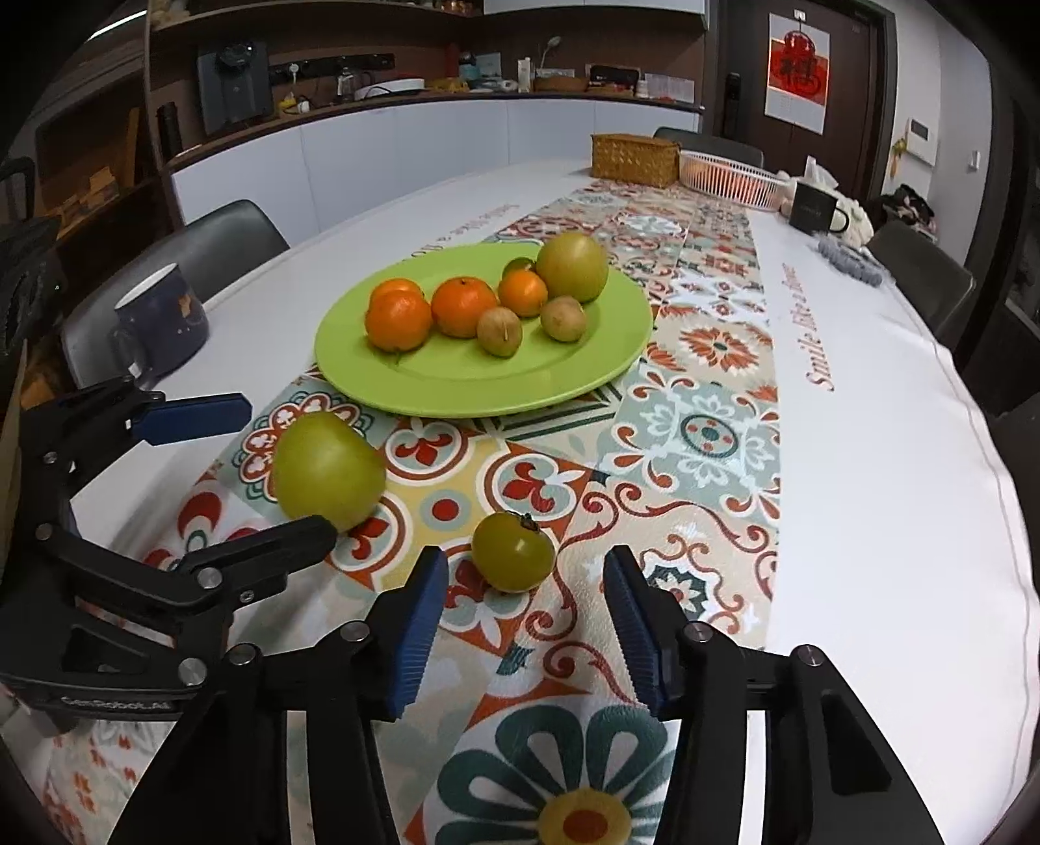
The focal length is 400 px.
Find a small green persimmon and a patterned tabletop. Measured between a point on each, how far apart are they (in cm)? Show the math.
Small green persimmon: at (512, 551), depth: about 12.7 cm
Patterned tabletop: at (702, 429), depth: about 19.3 cm
Difference across the image: about 10.5 cm
Depth difference = 19.3 - 12.7 = 6.6 cm
Distance = sqrt(difference across the image^2 + depth difference^2) = sqrt(10.5^2 + 6.6^2) = 12.4 cm
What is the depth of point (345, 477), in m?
0.13
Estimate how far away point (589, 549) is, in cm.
15.2
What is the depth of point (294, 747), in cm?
9.5
